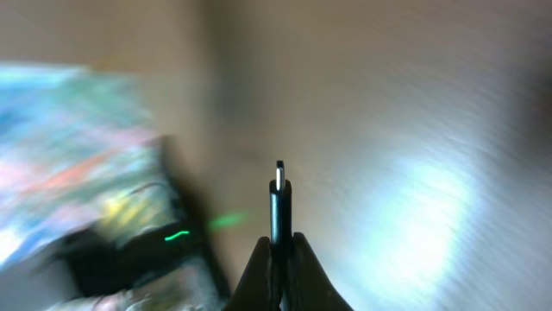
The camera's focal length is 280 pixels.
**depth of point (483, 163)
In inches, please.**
Roughly 4.8 in.

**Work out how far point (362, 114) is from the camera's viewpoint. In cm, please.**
Roughly 17.0 cm.

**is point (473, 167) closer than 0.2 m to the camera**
Yes.

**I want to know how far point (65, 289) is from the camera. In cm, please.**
Roughly 27.9 cm.

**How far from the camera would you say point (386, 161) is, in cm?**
Roughly 16.1 cm.

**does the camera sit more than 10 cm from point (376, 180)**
Yes.

